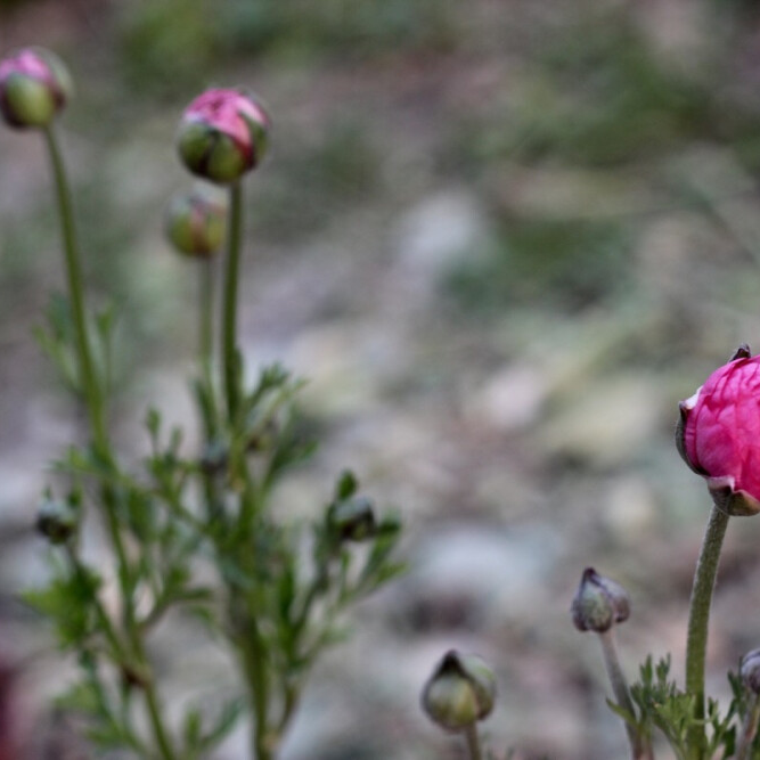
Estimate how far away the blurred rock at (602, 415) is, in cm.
134.2
